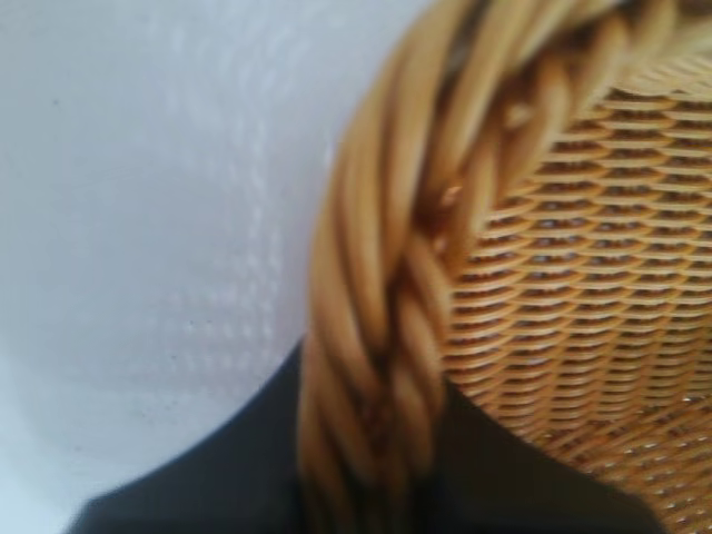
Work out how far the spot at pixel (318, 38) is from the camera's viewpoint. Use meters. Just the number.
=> 0.136
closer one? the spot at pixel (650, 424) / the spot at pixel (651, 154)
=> spot at pixel (651, 154)
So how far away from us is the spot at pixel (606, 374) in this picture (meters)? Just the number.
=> 0.191
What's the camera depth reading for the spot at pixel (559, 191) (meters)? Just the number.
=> 0.158
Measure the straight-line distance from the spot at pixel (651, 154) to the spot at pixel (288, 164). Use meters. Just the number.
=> 0.101
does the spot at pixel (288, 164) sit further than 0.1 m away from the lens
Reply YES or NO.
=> YES
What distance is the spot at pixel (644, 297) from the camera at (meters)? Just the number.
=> 0.181
